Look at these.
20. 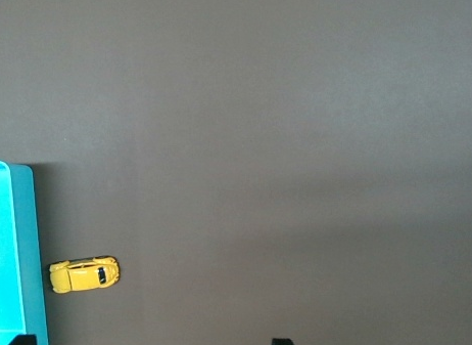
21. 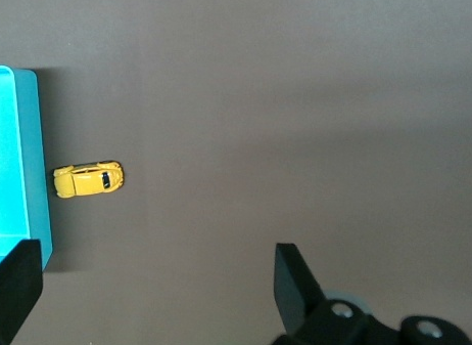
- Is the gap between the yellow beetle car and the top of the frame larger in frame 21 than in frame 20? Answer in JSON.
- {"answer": "no"}
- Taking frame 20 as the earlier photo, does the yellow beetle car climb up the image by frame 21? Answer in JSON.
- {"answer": "yes"}
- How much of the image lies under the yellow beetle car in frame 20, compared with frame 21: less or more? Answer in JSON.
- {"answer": "less"}
